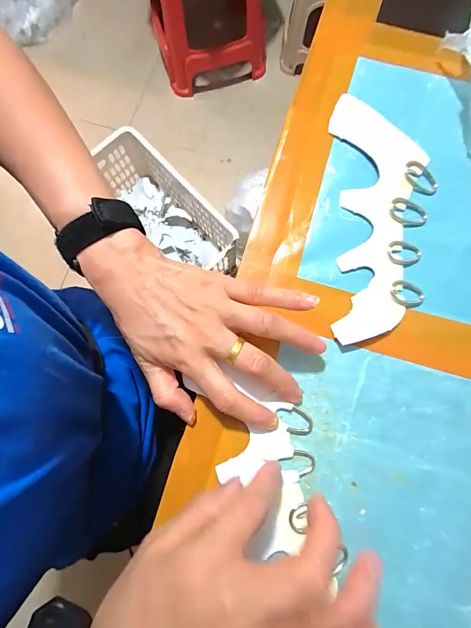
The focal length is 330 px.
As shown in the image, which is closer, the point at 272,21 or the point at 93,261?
the point at 93,261

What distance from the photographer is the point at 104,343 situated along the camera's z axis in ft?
1.311

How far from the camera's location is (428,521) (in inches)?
9.30

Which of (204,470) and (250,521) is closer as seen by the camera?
(250,521)

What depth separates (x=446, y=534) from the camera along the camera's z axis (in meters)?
0.233

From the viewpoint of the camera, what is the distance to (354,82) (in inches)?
11.86

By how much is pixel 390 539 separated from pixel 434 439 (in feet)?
0.259

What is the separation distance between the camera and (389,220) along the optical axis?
0.277 meters

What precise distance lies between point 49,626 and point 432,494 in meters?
0.267

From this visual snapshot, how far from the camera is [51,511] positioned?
221 millimetres

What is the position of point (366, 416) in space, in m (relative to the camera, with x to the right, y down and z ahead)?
(0.101, 0.079, 0.251)

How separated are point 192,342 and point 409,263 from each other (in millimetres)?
190

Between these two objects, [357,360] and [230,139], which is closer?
[357,360]

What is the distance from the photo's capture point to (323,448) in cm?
24.8

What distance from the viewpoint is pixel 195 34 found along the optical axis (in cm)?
127.7

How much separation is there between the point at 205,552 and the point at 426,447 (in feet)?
0.587

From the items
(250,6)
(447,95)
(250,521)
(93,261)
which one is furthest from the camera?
(250,6)

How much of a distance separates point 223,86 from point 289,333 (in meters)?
1.243

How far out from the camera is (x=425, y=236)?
0.275 metres

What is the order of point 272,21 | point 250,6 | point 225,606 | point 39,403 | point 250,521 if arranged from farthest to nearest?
point 272,21 > point 250,6 > point 39,403 > point 250,521 > point 225,606

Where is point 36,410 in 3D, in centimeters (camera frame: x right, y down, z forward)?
(-12.4, 6.0, 20.5)

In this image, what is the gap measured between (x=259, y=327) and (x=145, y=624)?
16.2 centimetres

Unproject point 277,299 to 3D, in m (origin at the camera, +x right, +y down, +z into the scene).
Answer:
(0.029, -0.010, 0.223)
